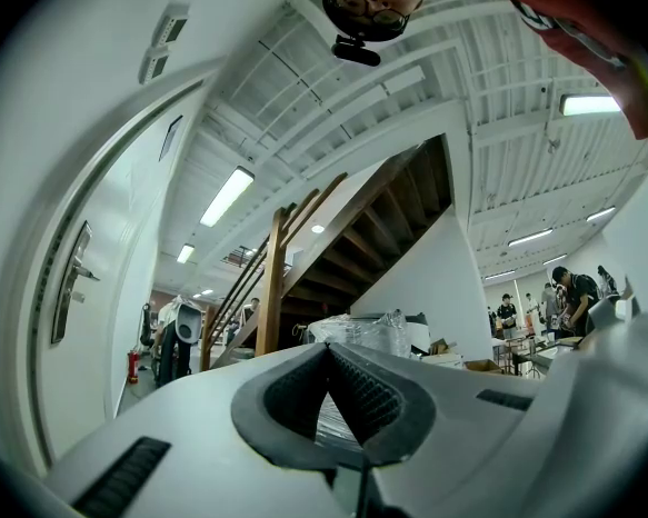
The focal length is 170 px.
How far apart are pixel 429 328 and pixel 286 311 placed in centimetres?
217.2

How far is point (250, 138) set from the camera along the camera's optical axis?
1405 mm

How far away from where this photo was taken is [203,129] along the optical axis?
4.017 ft

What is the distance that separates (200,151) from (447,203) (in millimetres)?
3830

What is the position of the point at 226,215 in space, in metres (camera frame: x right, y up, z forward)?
(-1.862, 0.850, 2.936)

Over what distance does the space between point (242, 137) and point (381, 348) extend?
2.532m

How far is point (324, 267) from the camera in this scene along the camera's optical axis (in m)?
2.287

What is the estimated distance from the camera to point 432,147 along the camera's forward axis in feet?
5.327

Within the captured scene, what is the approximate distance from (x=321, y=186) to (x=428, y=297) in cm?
226.7

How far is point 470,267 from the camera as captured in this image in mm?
2146

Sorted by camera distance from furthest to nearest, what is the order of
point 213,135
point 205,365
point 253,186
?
point 205,365
point 253,186
point 213,135

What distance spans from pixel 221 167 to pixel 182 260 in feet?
10.929

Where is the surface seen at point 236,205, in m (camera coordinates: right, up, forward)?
(-1.530, 0.952, 2.713)

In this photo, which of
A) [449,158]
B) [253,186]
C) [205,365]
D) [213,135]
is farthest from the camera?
[205,365]

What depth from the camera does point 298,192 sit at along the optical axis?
216.8 centimetres

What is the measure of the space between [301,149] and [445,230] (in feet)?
8.323

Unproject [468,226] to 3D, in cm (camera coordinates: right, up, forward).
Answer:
(282.8, 67.0, 270.4)

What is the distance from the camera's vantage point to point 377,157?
1659 mm

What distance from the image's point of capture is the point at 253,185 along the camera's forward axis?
234.3 centimetres

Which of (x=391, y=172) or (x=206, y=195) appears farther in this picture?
(x=206, y=195)

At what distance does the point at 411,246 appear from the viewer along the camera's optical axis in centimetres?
267.6

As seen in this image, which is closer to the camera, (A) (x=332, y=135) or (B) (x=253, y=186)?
(A) (x=332, y=135)
